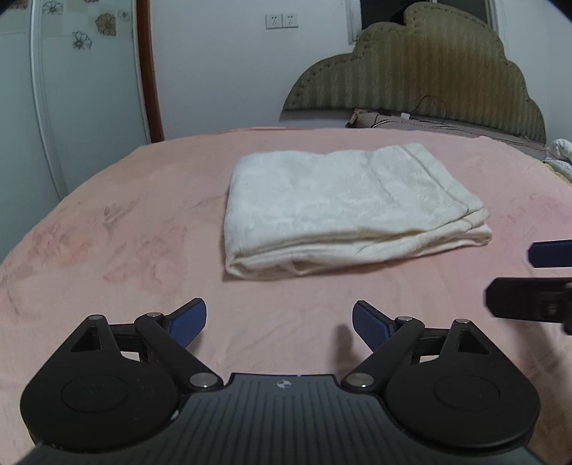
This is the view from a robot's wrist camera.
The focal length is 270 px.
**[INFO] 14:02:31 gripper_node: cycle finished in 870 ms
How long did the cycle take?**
870 ms

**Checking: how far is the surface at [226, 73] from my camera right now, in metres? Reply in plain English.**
Maybe 1.298 meters.

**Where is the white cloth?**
The folded white cloth is on the pink bedspread.

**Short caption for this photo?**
Folded white cloth on a bed

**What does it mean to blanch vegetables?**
Boil briefly, then chill in ice water

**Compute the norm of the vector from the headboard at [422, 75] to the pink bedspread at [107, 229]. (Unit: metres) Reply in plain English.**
I get 1.715 meters.

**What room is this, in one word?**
Bedroom

